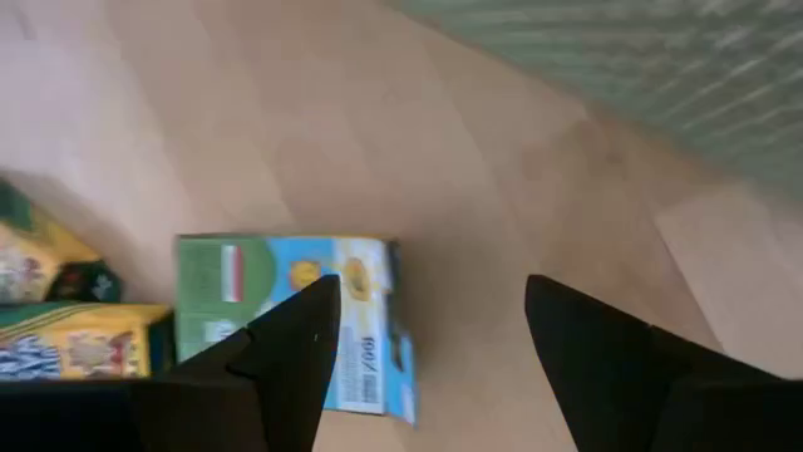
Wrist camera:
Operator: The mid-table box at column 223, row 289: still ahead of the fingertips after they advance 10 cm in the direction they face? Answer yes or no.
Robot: No
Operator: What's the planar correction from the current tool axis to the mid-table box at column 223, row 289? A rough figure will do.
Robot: Move the gripper 9 cm to the left and 3 cm down.
